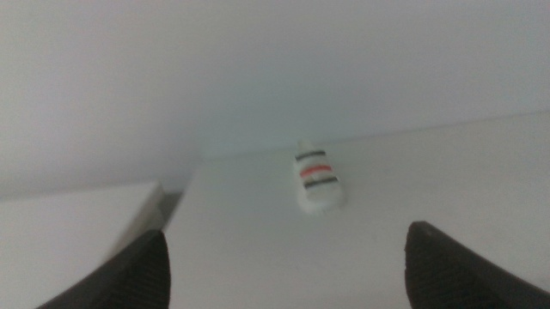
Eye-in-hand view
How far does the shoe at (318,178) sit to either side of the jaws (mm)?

49 millimetres right

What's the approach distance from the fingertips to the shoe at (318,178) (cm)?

~32.7 centimetres

